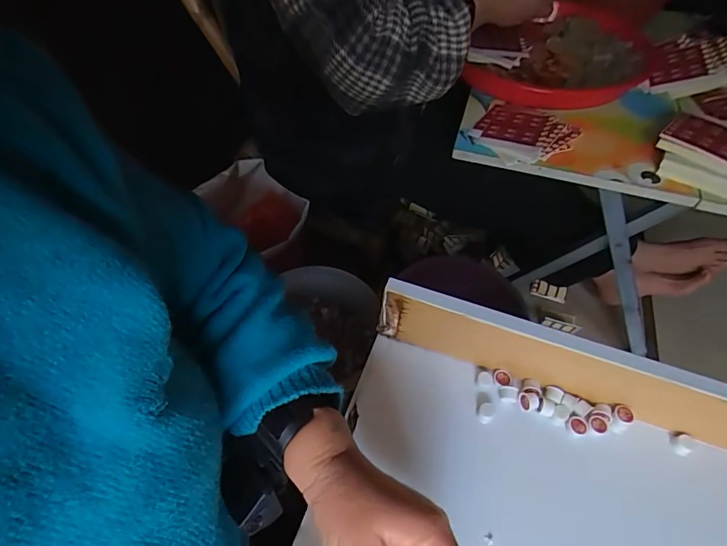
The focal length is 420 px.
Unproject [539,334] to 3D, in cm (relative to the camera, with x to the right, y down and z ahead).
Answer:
(15.1, 5.3, 36.4)

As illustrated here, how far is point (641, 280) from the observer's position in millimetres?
944

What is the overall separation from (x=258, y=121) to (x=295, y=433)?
624mm

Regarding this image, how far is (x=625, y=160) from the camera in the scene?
54.8 centimetres

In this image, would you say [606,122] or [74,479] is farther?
[606,122]

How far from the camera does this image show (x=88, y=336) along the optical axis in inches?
6.97

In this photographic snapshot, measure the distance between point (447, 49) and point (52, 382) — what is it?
0.559 metres

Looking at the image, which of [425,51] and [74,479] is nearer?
[74,479]

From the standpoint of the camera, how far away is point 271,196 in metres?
0.794

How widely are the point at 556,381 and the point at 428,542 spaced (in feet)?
0.742

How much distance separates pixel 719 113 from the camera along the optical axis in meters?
0.617

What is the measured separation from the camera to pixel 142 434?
19.3cm

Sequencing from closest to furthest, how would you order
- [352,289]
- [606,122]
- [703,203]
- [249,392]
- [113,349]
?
[113,349]
[249,392]
[703,203]
[606,122]
[352,289]

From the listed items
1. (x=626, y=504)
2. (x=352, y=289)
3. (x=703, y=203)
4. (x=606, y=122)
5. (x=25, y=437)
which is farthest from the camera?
(x=352, y=289)

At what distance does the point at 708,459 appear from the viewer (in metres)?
0.372

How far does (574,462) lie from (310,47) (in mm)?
541

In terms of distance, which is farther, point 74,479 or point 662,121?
point 662,121

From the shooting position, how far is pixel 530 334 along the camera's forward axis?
36.5 cm

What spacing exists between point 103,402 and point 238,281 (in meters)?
0.140

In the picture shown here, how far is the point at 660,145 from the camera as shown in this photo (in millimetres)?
538

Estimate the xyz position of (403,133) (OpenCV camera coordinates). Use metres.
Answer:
(0.066, -0.232, 0.704)

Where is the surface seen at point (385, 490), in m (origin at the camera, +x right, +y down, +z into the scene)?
(0.013, 0.128, 0.249)

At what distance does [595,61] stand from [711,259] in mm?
504
